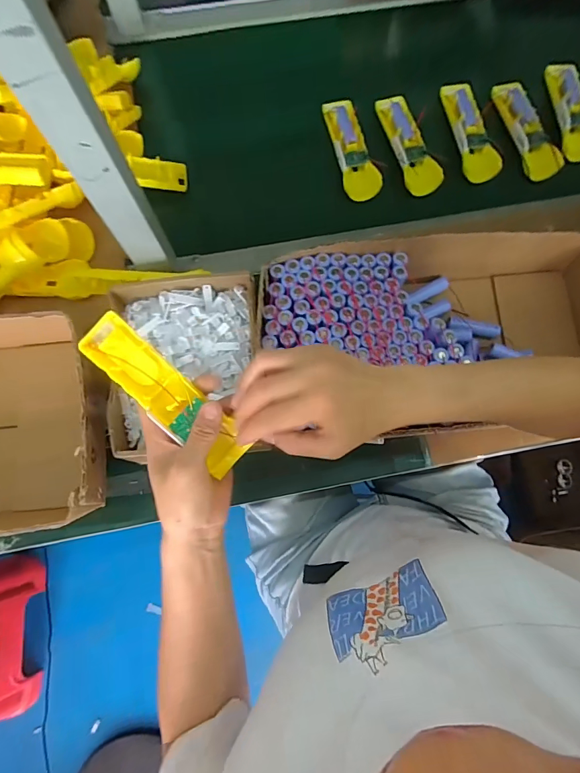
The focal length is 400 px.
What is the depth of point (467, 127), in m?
0.555
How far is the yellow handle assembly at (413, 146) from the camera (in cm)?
56.1
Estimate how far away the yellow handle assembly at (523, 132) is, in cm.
56.1
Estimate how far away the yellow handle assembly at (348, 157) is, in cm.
55.8
